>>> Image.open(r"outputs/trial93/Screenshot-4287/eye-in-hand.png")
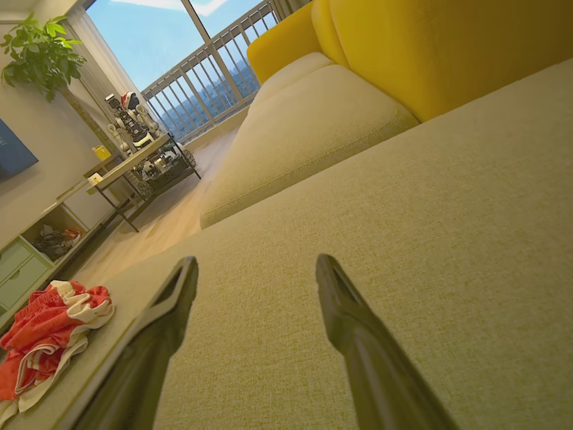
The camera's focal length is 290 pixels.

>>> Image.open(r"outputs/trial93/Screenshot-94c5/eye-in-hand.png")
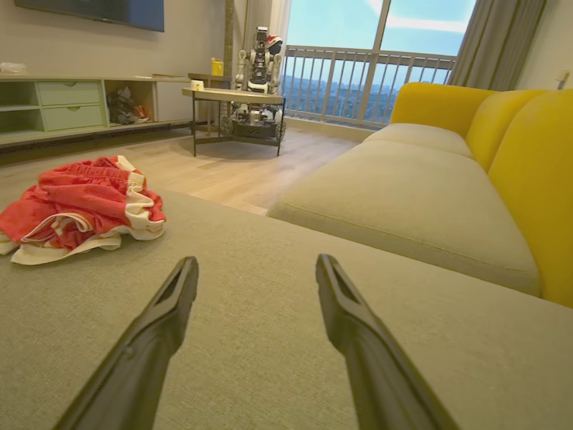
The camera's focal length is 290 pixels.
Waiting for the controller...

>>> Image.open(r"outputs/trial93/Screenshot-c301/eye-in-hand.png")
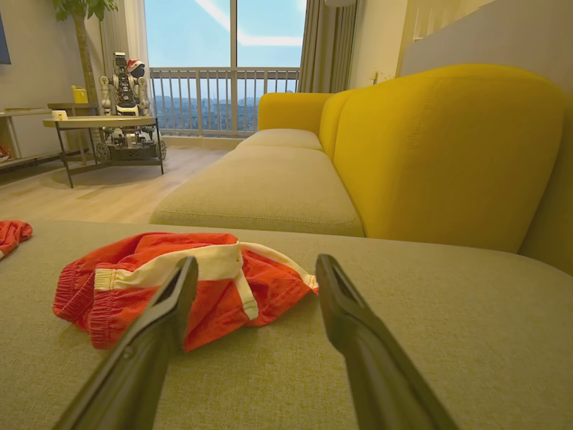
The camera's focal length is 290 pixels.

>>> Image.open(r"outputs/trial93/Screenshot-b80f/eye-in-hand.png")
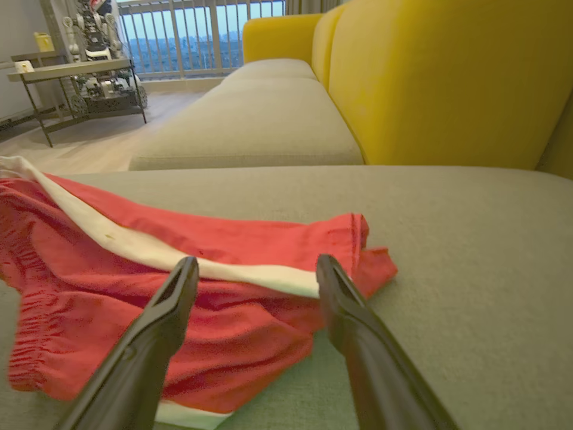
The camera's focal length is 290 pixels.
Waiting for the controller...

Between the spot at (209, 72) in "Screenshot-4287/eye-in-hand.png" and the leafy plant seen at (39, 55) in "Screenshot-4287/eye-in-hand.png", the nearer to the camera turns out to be the leafy plant seen at (39, 55) in "Screenshot-4287/eye-in-hand.png".
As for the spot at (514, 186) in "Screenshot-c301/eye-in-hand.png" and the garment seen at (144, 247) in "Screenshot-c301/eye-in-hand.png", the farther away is the spot at (514, 186) in "Screenshot-c301/eye-in-hand.png".
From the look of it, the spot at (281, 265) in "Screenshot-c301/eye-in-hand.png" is one foot from the camera.
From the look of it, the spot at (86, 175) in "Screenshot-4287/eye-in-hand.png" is nine feet from the camera.
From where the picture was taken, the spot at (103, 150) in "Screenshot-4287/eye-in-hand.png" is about nine feet away.
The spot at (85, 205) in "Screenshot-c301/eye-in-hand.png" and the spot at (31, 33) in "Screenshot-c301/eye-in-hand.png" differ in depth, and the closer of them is the spot at (85, 205) in "Screenshot-c301/eye-in-hand.png".
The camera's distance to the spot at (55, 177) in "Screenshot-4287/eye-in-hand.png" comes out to nine feet.
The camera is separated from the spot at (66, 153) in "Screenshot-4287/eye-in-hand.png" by nine feet.
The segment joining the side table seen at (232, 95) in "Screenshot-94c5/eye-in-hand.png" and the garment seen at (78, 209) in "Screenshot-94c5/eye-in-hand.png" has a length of six feet.
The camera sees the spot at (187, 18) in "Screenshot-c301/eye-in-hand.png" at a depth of eleven feet.
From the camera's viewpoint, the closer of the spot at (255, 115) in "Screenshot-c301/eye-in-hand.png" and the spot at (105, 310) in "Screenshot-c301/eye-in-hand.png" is the spot at (105, 310) in "Screenshot-c301/eye-in-hand.png".
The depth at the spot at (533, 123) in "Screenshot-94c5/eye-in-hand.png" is three feet.
